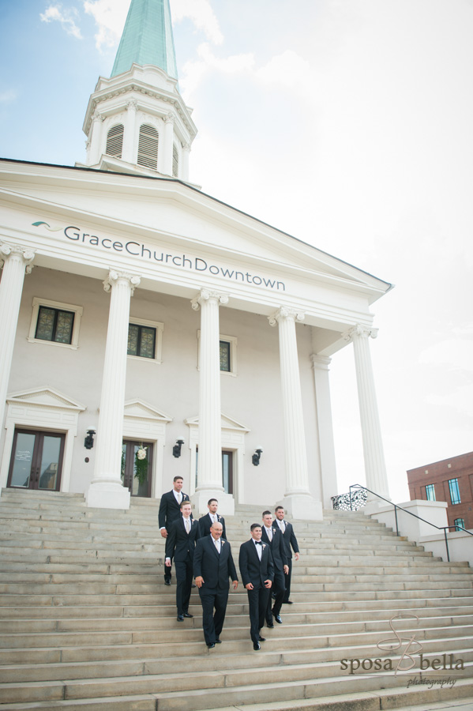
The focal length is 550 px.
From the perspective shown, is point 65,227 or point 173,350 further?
point 173,350

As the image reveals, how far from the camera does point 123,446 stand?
20.0 meters

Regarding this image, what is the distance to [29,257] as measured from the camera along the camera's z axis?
16.4 metres

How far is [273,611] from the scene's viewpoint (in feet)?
30.1

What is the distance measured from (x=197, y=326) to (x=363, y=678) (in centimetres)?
1669

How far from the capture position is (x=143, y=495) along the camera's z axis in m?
19.4

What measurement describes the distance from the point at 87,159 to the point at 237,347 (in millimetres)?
13417

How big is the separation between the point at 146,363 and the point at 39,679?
1511 cm

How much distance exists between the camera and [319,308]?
21.1m

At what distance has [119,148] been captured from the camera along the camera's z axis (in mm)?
26641

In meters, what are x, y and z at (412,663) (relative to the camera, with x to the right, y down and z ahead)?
(2.64, 4.62, 8.19)

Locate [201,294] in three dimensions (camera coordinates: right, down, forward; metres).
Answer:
(-1.19, -2.10, 18.73)

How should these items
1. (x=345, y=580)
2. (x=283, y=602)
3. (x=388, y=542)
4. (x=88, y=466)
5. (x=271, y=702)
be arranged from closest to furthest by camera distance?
(x=271, y=702) → (x=283, y=602) → (x=345, y=580) → (x=388, y=542) → (x=88, y=466)

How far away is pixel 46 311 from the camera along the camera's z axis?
65.7ft

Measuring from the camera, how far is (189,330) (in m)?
22.4

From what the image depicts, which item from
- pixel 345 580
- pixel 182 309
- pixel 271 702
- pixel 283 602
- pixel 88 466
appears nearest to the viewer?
pixel 271 702

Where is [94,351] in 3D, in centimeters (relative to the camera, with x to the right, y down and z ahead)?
(-529, -16, 2028)

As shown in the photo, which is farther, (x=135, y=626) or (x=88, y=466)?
(x=88, y=466)

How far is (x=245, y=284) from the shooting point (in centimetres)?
1967

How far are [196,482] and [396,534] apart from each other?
743 centimetres

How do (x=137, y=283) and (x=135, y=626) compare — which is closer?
(x=135, y=626)

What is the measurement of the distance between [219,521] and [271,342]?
15.5 m

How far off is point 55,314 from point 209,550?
46.7 feet
